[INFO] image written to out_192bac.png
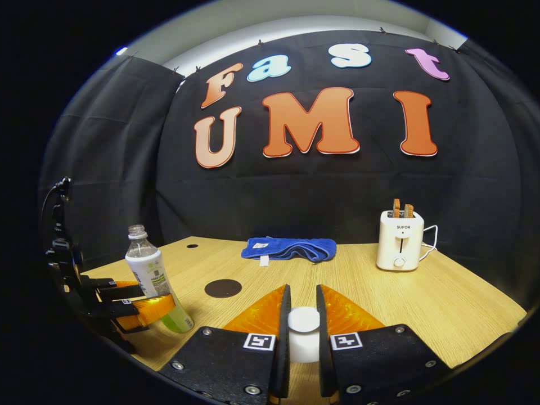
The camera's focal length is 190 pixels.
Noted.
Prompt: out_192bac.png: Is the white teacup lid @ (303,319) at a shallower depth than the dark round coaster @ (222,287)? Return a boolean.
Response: true

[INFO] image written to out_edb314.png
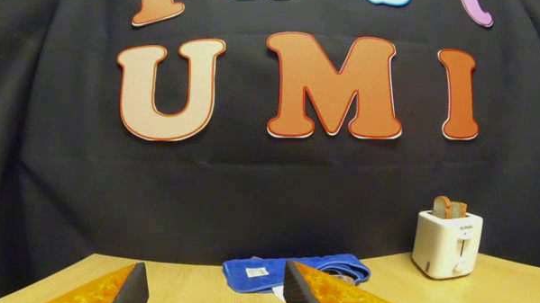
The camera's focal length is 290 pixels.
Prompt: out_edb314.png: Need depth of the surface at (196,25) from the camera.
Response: approximately 73 centimetres

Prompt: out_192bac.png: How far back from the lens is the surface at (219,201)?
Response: approximately 85 centimetres

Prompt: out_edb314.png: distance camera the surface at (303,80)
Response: approximately 72 centimetres

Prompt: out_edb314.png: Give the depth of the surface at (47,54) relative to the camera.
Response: approximately 69 centimetres

